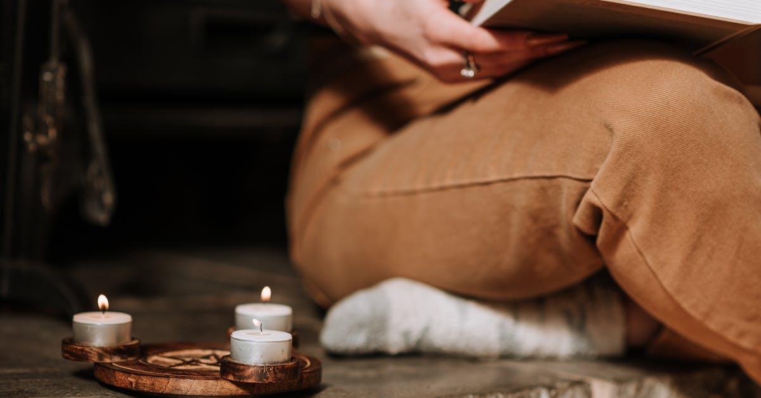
Q: Is the wooden candle holder @ (206,372) nearer to the camera than the surface at (608,320), or the other way round?
A: The wooden candle holder @ (206,372)
Q: Give me the range from the camera to the tea light candle @ (260,346).
A: About 27.1 inches
Q: What distance separates the fuzzy sock @ (475,322) from the camera?
A: About 34.9 inches
Q: Of the surface at (759,170) and the surface at (382,238), which one is farther from the camera?
A: The surface at (382,238)
Q: What's the camera depth reading for the surface at (460,187)?
A: About 33.2 inches
